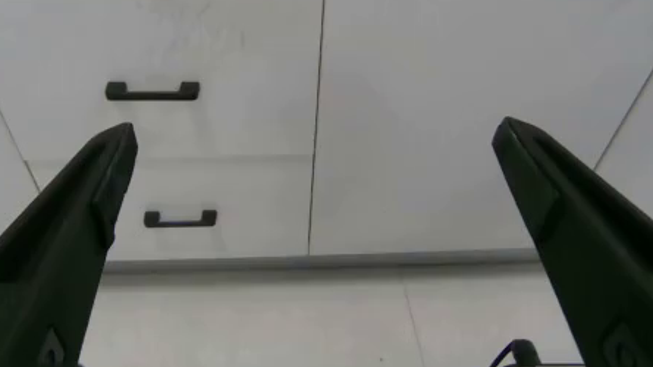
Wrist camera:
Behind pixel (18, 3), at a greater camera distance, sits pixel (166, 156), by six inches.
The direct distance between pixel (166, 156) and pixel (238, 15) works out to eight inches.
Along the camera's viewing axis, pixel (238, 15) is nineteen inches out.
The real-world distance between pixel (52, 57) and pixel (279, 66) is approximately ten inches.
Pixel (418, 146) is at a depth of twenty-four inches.
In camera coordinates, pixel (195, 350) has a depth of twenty-nine inches.
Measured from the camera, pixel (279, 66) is twenty-one inches away.
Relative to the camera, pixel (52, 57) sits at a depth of nineteen inches.
